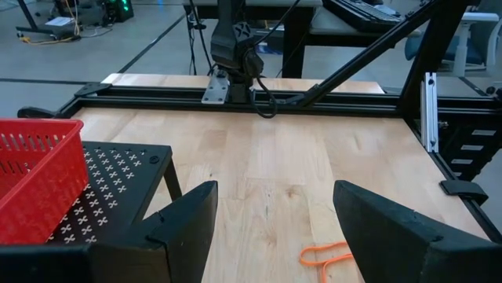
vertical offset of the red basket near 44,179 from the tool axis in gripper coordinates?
2.2 cm down
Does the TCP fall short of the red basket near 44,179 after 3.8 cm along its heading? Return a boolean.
true
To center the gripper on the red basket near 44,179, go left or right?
left
